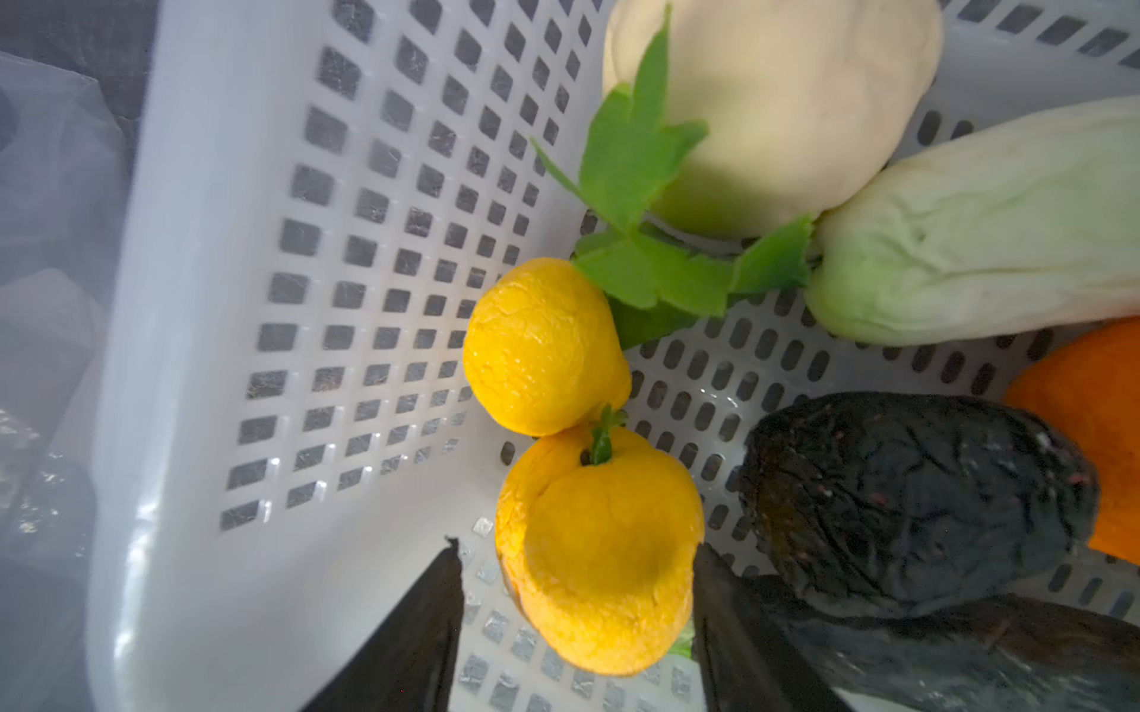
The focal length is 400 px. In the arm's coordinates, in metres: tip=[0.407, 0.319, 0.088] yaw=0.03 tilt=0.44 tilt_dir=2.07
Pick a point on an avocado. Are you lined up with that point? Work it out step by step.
Avocado: pixel (912, 506)
Where the gripper would land: (576, 556)
Error right in the picture ≈ 0.077 m
Error up in the picture ≈ 0.016 m
Picture right, in the arm's axes = (cos(yaw), sin(yaw)) = (cos(0.03), sin(0.03)) = (1.000, 0.030)
Picture up, in the arm's axes = (-sin(yaw), cos(yaw)) = (-0.030, 1.000)
Move = error right · picture right + error up · picture up = 0.077 · (1.000, 0.030) + 0.016 · (-0.030, 1.000) = (0.077, 0.018) m
Goal = tip + move = (0.407, 0.319) + (0.077, 0.018) = (0.484, 0.337) m
Distance to move = √(0.077² + 0.018²) = 0.079 m
Lined up (within 0.02 m)? 0.079 ≥ 0.02, so no
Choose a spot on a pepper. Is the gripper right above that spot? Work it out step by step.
Pepper: pixel (598, 585)
Where the gripper would land: (576, 556)
Error right in the picture ≈ 0.006 m
Error up in the picture ≈ -0.007 m
Picture right, in the arm's axes = (cos(yaw), sin(yaw)) = (cos(0.03), sin(0.03)) = (1.000, 0.030)
Picture up, in the arm's axes = (-sin(yaw), cos(yaw)) = (-0.030, 1.000)
Move = error right · picture right + error up · picture up = 0.006 · (1.000, 0.030) + (-0.007) · (-0.030, 1.000) = (0.006, -0.007) m
Goal = tip + move = (0.407, 0.319) + (0.006, -0.007) = (0.413, 0.312) m
Distance to move = √(0.006² + (-0.007)²) = 0.009 m
Lined up (within 0.02 m)? 0.009 < 0.02, so yes
